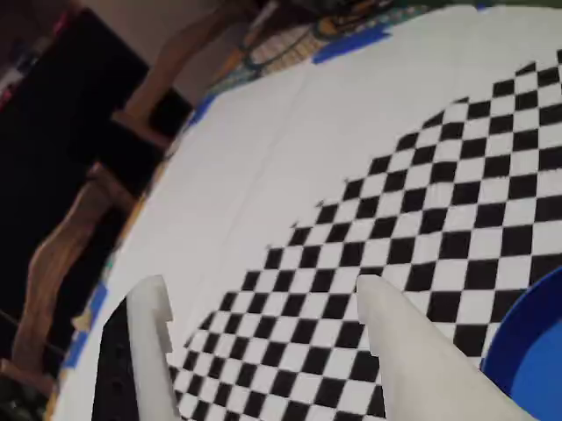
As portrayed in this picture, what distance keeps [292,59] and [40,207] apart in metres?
0.524

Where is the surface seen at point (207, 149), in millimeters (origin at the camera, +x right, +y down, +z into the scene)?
(-142, -75, 618)

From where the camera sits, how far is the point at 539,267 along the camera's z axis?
0.226 m

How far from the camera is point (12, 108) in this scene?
72.5cm

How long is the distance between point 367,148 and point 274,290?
13.5 cm

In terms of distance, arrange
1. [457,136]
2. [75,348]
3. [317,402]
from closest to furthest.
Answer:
[317,402] < [457,136] < [75,348]

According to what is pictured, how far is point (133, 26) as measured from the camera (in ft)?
3.513

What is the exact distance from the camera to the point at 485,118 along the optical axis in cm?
32.0

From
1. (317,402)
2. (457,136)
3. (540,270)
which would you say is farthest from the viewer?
(457,136)

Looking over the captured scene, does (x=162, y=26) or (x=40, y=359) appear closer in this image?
(x=40, y=359)

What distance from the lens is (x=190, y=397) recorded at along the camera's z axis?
1.139 feet

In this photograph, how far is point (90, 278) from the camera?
65.0cm

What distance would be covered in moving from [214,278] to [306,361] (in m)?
0.158

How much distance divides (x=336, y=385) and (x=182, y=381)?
0.538 feet

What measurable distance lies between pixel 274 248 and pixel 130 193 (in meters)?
0.384

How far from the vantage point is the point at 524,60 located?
328 millimetres

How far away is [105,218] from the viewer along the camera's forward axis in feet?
2.218

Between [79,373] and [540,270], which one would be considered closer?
[540,270]

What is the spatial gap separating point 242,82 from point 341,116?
29.8cm

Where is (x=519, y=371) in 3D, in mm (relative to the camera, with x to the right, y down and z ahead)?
(98, 79, 199)

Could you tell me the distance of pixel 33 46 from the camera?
0.899m

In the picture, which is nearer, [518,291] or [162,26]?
[518,291]

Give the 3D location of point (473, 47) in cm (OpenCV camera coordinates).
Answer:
(13.8, -13.9, 38.0)
